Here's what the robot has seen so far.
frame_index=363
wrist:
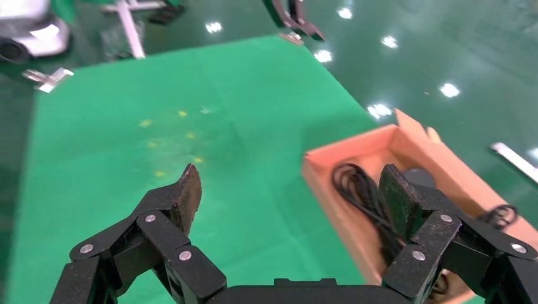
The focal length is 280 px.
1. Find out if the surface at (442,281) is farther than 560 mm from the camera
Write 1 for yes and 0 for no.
0
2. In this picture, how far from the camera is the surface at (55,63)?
1880 mm
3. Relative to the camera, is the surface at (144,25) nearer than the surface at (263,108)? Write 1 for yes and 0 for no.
0
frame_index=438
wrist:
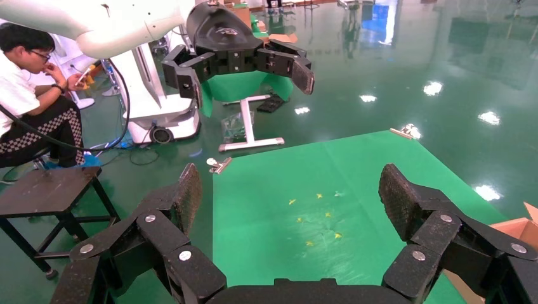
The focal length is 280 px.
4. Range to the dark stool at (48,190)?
1214 mm
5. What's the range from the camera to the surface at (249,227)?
586 mm
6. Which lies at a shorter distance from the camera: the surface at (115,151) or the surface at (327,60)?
The surface at (115,151)
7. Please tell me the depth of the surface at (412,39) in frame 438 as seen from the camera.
3640 mm
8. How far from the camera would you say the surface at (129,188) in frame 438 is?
1997 mm
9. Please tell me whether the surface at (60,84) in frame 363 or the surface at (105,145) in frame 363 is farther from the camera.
The surface at (60,84) in frame 363
